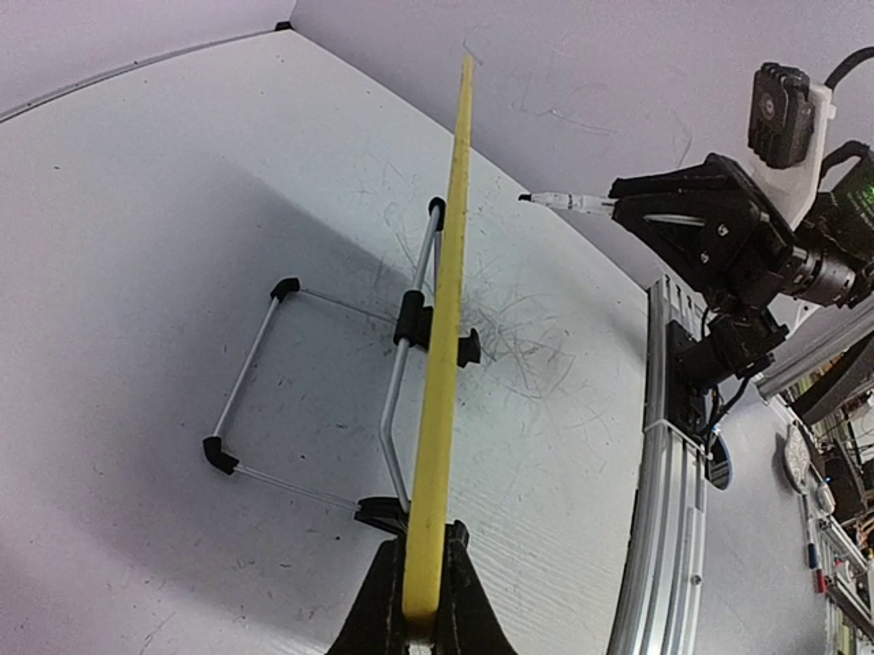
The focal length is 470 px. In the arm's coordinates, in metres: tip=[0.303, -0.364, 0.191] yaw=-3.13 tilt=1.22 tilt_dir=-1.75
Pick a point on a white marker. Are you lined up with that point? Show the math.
White marker: pixel (556, 201)
Where the gripper would land if lowered vertically: (273, 606)
Gap right in the picture ≈ 0.079 m
Gap up in the picture ≈ 0.187 m
Picture right, in the arm's axes = (cos(yaw), sin(yaw)) = (cos(-3.13), sin(-3.13)) = (-1.000, -0.012)
Picture up, in the arm's axes = (-sin(yaw), cos(yaw)) = (0.012, -1.000)
Move = gap right * picture right + gap up * picture up = 0.079 * (-1.000, -0.012) + 0.187 * (0.012, -1.000) = (-0.077, -0.188) m
Target = tip + move = (0.303, -0.364) + (-0.077, -0.188) = (0.226, -0.552) m
Length of the move = sqrt((-0.077)^2 + (-0.188)^2) = 0.203 m
Lined up (within 0.02 m)? 0.203 >= 0.02, so no
